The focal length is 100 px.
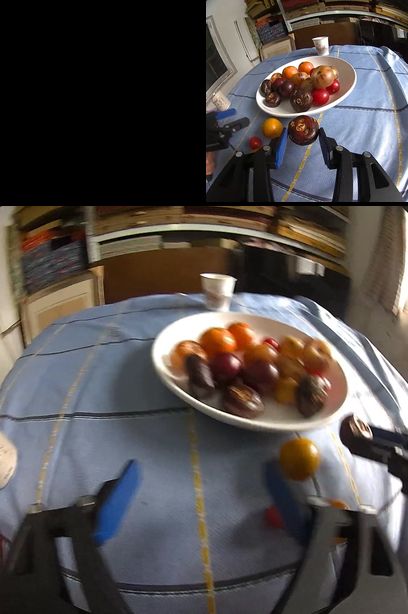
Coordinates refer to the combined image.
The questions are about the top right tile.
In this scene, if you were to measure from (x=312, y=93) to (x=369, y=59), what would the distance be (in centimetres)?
31.8

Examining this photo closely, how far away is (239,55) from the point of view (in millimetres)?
1065

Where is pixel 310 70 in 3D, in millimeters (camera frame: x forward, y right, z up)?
(241, 11, 80)

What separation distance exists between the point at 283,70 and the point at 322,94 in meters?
0.156

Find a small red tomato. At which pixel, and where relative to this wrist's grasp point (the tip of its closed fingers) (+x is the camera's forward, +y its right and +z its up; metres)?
[255,142], offset (0.011, -0.087, -0.029)

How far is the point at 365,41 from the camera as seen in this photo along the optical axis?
2.560 ft

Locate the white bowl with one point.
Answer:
(349, 72)

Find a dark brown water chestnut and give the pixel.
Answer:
(303, 129)

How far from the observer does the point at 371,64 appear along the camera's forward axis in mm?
269

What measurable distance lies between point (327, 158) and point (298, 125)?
59mm

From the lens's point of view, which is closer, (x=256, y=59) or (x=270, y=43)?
(x=270, y=43)

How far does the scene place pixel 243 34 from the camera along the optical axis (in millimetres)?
985

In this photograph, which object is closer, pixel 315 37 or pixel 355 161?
pixel 355 161

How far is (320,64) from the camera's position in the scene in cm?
30.3

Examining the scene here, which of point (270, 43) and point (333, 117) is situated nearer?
point (333, 117)

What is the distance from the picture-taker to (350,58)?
1.076ft

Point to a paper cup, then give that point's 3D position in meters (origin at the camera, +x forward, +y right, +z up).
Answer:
(321, 45), at (0.368, 0.063, 0.241)

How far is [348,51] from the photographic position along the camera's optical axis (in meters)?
0.389

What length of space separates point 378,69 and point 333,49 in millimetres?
254

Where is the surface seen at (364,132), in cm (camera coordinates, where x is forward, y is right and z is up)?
(13.2, 9.6, -5.0)

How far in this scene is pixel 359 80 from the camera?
0.742ft

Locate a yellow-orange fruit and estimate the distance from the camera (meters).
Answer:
(271,127), 0.146 meters

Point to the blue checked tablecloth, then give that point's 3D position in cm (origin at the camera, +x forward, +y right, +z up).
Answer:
(372,93), at (18.3, 15.2, 2.0)
